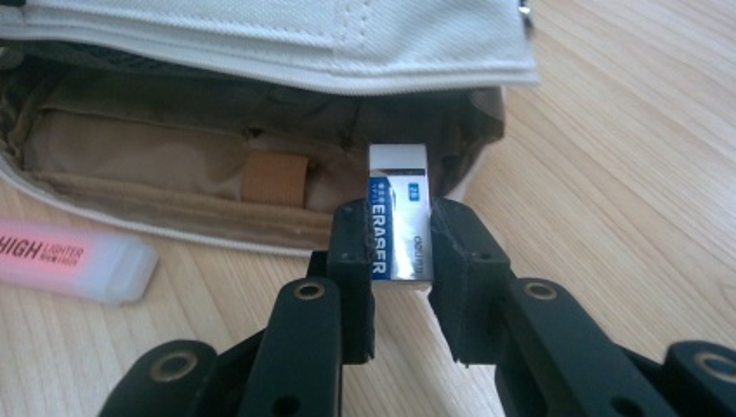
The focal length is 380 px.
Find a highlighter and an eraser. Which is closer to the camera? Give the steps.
Highlighter: pixel (73, 258), depth ≈ 13.5 cm
Eraser: pixel (398, 223), depth ≈ 9.2 cm
Depths: 9.2 < 13.5
Closer: eraser
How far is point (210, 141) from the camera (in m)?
0.167
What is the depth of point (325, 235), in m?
0.143
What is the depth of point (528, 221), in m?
0.149
